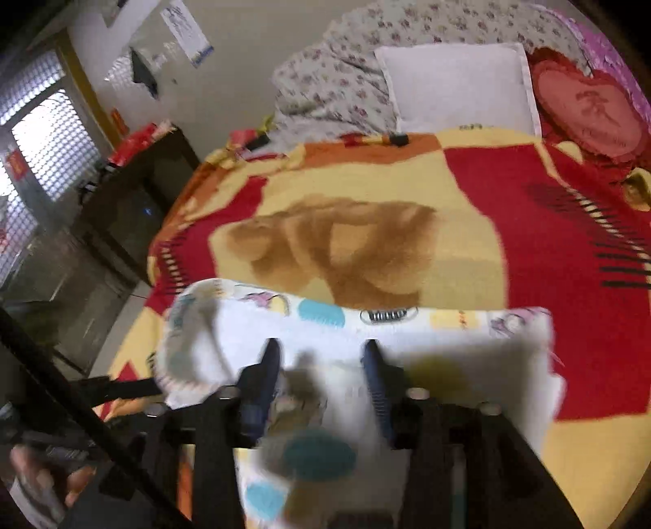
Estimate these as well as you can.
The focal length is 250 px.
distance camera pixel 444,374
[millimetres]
109 millimetres
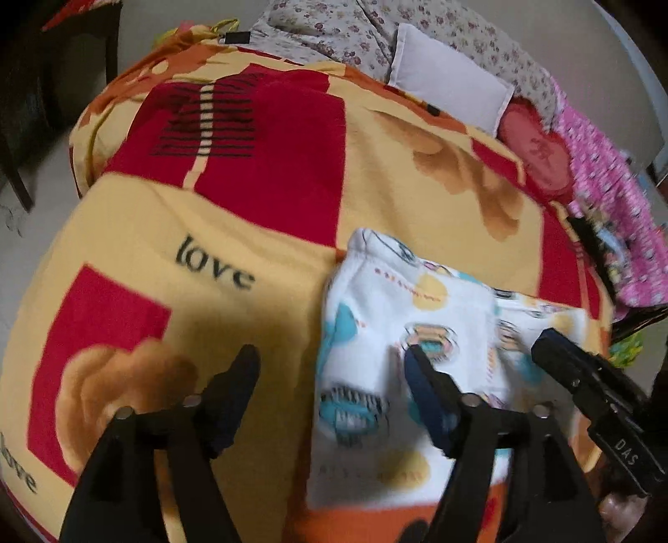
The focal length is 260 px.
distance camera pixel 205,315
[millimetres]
135 millimetres
